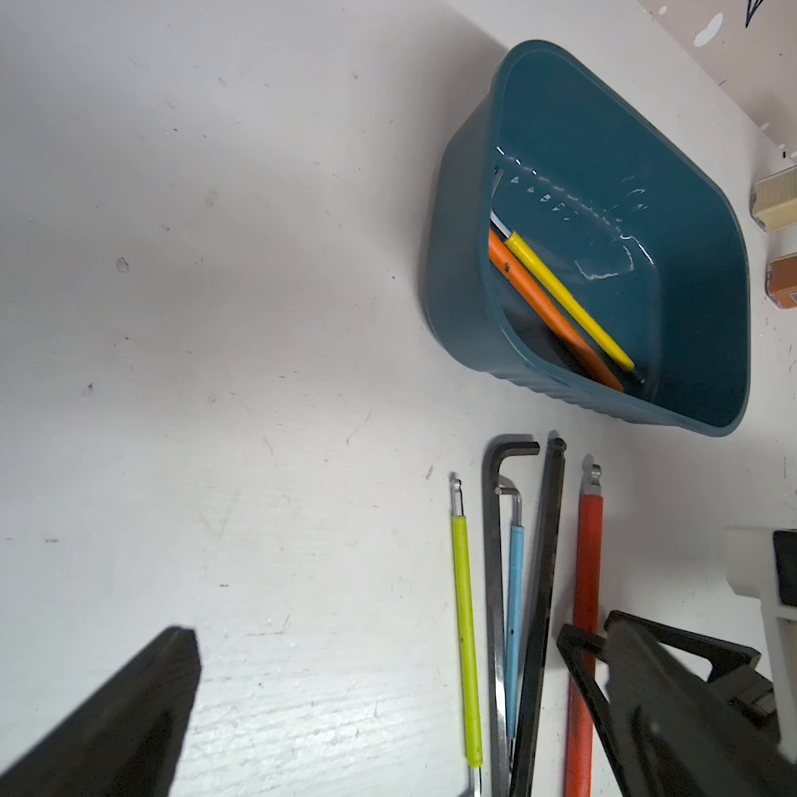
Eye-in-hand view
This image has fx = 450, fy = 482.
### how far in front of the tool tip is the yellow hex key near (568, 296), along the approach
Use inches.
8.7

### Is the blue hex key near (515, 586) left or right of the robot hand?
right

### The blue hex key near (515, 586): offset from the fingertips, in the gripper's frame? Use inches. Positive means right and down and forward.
(+2.6, +5.2, +5.0)

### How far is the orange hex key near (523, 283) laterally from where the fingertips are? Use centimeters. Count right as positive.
+7.3

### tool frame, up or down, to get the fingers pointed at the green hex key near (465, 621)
down

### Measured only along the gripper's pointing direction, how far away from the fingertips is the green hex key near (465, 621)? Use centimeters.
10.3

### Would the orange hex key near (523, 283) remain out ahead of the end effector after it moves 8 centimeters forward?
yes

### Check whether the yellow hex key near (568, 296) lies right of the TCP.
yes

